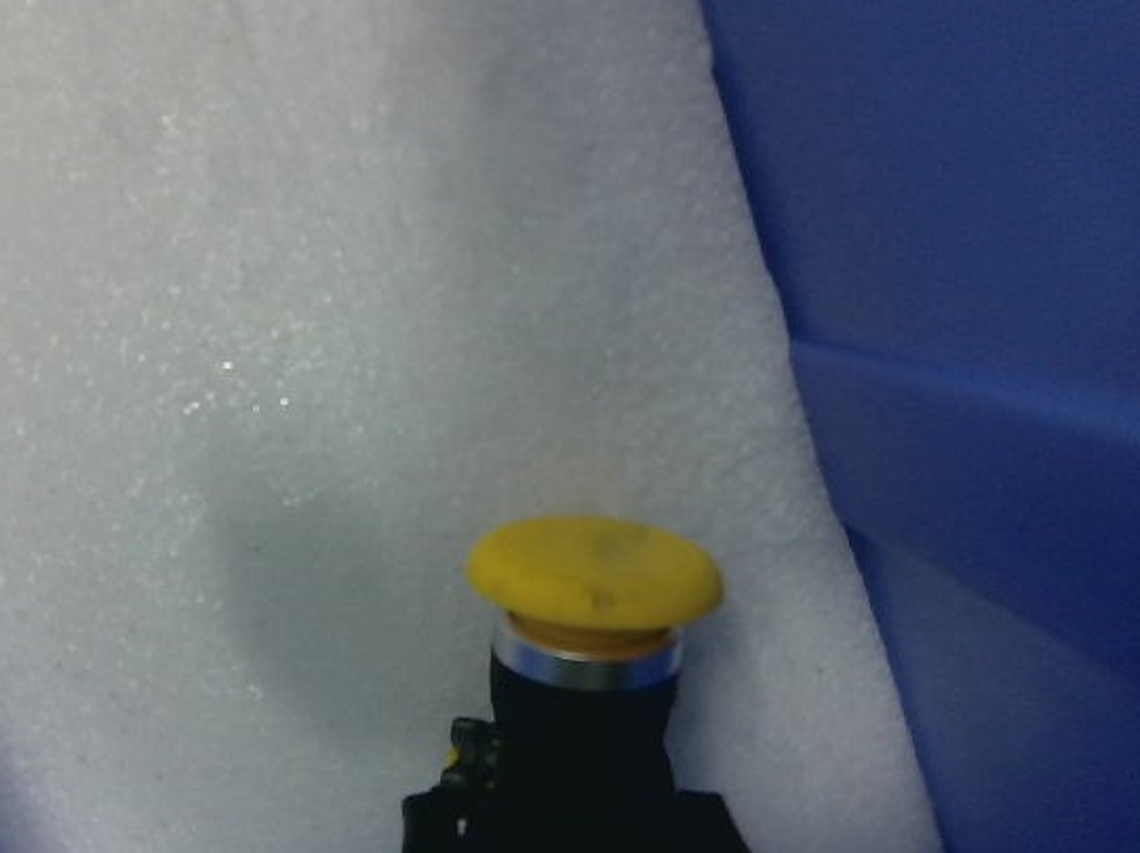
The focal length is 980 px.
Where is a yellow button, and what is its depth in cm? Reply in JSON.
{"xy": [588, 573], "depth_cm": 14.7}
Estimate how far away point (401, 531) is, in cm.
16.5
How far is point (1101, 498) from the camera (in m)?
0.09
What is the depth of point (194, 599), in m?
0.17
